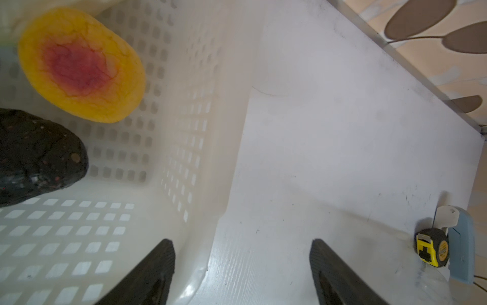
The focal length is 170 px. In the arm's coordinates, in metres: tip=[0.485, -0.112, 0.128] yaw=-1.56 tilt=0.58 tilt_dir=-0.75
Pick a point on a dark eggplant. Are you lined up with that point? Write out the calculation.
Dark eggplant: at (43, 153)
Where the gripper would land: (201, 194)
Error right in the picture ≈ -0.109 m
Error up in the picture ≈ 0.049 m
Picture right, in the arm's axes = (cos(yaw), sin(yaw)) = (cos(-1.56), sin(-1.56)) = (0.011, -1.000)
Picture up, in the arm's axes = (-sin(yaw), cos(yaw)) = (1.000, 0.011)
Move = error right × picture right + error up × picture up = -0.109 × (0.011, -1.000) + 0.049 × (1.000, 0.011) = (0.048, 0.110) m
New position = tip + move = (0.485, -0.112) + (0.048, 0.110) = (0.533, -0.002) m
Length of the move = √(0.048² + 0.110²) = 0.120 m
Lined up (within 0.02 m)? 0.120 ≥ 0.02, so no
